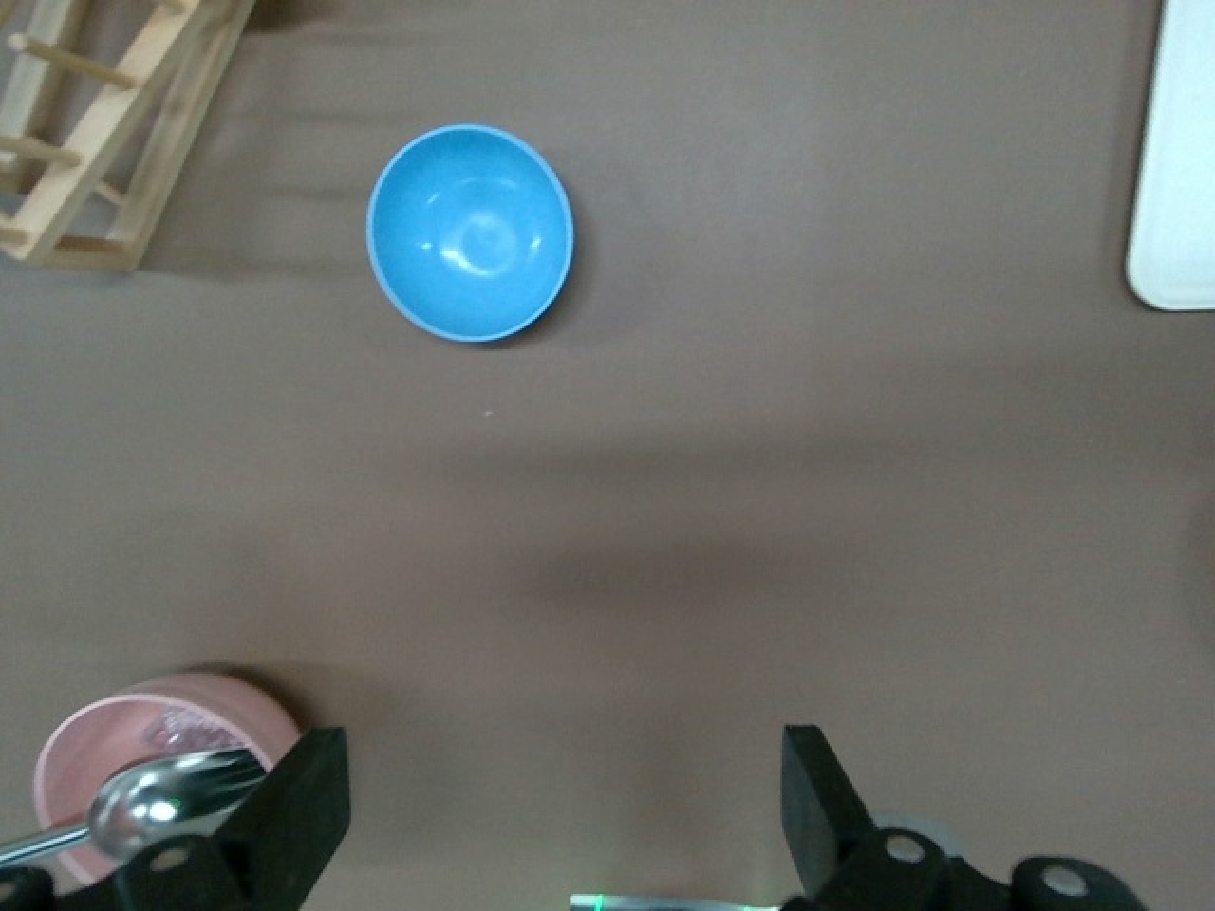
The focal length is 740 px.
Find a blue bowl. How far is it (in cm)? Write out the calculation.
Location: (469, 223)
Edges: (469, 126), (469, 340)
Size in pixels = 340 - 126 = 214 px
Physical size ≈ 13.4 cm
Distance from the camera = focal length × physical size / size in pixels = 740 × 13.4 / 214 = 46.3 cm
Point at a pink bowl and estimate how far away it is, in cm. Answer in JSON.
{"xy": [103, 739], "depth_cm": 58.4}
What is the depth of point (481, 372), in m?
0.543
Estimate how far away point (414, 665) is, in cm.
60.3
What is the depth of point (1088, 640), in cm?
55.7
